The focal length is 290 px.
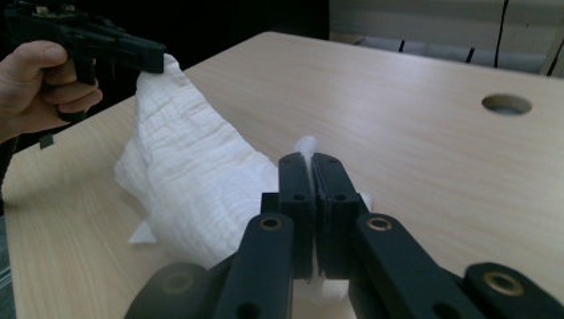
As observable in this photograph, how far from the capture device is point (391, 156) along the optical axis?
31.8 centimetres

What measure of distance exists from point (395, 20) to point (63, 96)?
157.0 centimetres

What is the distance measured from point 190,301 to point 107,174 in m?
0.413

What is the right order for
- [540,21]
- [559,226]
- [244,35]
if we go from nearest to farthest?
[559,226], [244,35], [540,21]

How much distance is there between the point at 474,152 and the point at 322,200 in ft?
0.951

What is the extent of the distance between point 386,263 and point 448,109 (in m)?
0.365

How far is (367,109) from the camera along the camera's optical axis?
1.280 feet

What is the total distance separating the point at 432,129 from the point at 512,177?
0.312ft

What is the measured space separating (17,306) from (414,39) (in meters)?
1.678

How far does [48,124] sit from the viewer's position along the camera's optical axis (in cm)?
30.2

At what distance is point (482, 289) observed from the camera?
52mm

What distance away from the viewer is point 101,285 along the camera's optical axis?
0.264 m

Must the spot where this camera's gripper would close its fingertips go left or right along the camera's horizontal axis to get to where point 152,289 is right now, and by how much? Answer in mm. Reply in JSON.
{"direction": "left", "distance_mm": 33}

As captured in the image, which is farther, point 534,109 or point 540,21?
point 540,21

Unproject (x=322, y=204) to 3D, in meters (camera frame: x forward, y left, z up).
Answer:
(0.079, -0.011, -0.012)

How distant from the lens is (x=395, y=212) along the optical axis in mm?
263

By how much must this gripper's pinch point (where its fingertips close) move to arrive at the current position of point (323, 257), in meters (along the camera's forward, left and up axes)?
(-0.033, -0.003, -0.019)

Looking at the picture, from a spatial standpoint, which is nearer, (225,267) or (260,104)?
(225,267)

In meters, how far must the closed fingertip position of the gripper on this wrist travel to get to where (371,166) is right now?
0.218

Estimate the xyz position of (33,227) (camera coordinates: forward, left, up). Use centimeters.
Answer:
(34.3, 29.5, -8.1)

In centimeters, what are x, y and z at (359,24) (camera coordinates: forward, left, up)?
(160.8, -44.2, 76.0)

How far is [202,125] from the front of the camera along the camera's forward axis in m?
0.223

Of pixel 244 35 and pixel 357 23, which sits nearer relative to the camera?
pixel 244 35

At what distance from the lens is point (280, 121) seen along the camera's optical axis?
41.2 centimetres

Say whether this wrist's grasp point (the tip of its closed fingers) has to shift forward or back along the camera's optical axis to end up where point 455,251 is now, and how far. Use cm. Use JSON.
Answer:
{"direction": "forward", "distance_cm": 11.3}

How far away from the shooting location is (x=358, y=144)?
34.2 cm

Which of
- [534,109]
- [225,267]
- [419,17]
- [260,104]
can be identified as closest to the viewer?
[225,267]
